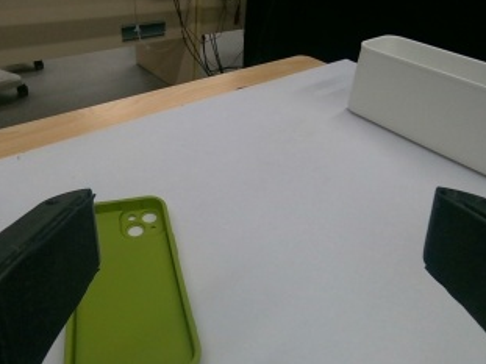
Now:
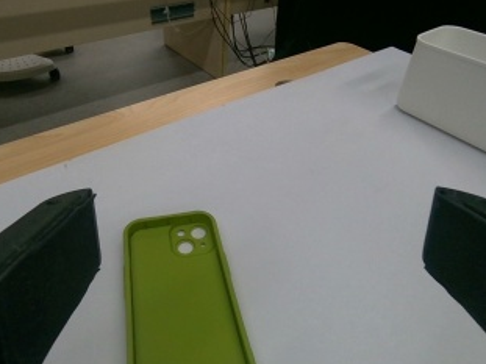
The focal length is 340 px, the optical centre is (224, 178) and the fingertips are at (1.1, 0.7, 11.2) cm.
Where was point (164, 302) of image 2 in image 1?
[110, 281]
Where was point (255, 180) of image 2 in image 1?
[209, 171]
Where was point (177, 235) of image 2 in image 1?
[128, 219]
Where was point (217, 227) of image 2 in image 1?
[168, 211]
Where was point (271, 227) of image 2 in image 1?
[222, 213]
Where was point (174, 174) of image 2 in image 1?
[129, 165]
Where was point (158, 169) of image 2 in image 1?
[113, 161]
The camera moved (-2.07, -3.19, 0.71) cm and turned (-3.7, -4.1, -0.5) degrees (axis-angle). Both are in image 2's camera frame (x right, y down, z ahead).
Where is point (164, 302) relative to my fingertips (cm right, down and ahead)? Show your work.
Match in image 1: (110, 281)
Lens distortion: small
With the camera's turn undone = (110, 281) rotated by (3.7, 4.1, 0.5) degrees = (137, 255)
Parallax in y = 255 − 302 = -47 px
Pixels from centre = 255 − 178 = 77 px
Depth = (focal length × move down − pixels from centre × move ahead) ÷ parallax = (340 × (-3.19) − 77 × 0.71) ÷ (-47) = (-1084.6 − 54.67) ÷ (-47) = -1139.27 ÷ (-47) = 24.2 cm
Right of the camera = (x − centre x) × depth ÷ focal length = (164 − 224) × 24.2 ÷ 340 = -4.3 cm
Down from the camera = (y − centre y) × depth ÷ focal length = (302 − 178) × 24.2 ÷ 340 = 8.8 cm
From the fingertips = (right, down, depth) − fingertips = (-4.3, 8.8, 24.2) − (1.1, 0.7, 11.2) = (-5.4, 8.1, 13.0) cm
Would the fingertips close on that exact spot? no
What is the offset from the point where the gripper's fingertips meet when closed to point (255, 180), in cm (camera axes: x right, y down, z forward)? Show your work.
Match in image 1: (209, 171)
Lens distortion: small
With the camera's turn undone = (209, 171) rotated by (3.7, 4.1, 0.5) degrees = (233, 149)
Parallax in y = 149 − 180 = -31 px
Pixels from centre = 149 − 178 = -29 px
Depth = (focal length × move down − pixels from centre × move ahead) ÷ parallax = (340 × (-3.19) − (-29) × 0.71) ÷ (-31) = (-1084.6 − (-20.59)) ÷ (-31) = -1064.01 ÷ (-31) = 34.3 cm
Right of the camera = (x − centre x) × depth ÷ focal length = (255 − 224) × 34.3 ÷ 340 = 3.1 cm
Down from the camera = (y − centre y) × depth ÷ focal length = (180 − 178) × 34.3 ÷ 340 = 0.2 cm
From the fingertips = (right, down, depth) − fingertips = (3.1, 0.2, 34.3) − (1.1, 0.7, 11.2) = (2.0, -0.5, 23.1) cm
Would the fingertips close on that exact spot? no
